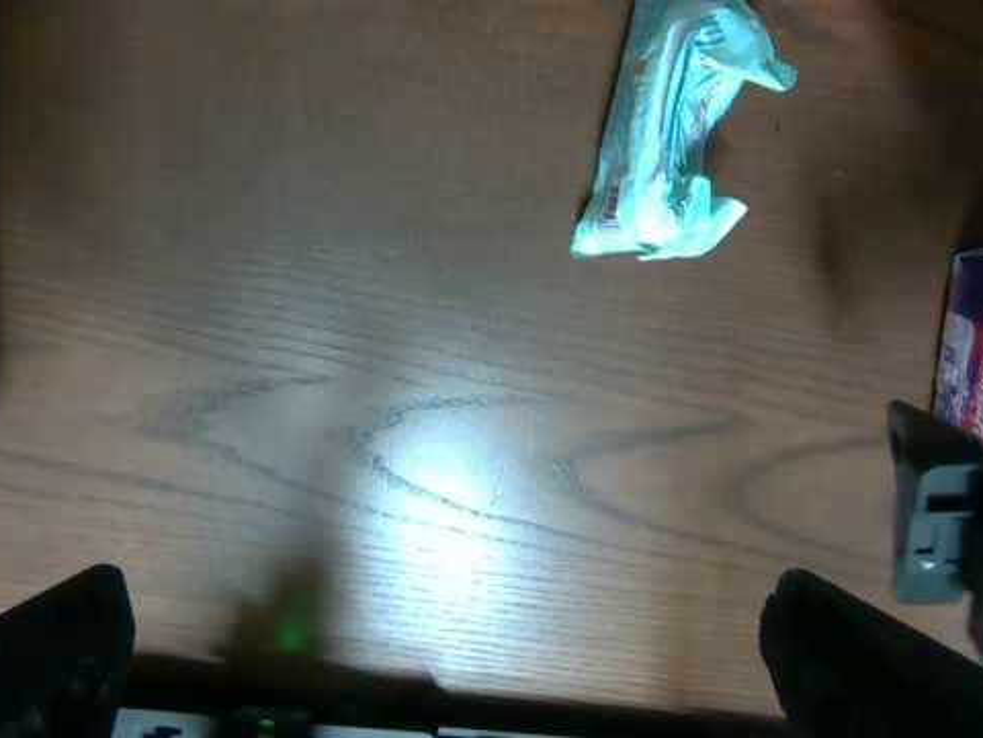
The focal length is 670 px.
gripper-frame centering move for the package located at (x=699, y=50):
right 9.5 cm / up 7.1 cm
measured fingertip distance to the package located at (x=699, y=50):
23.6 cm
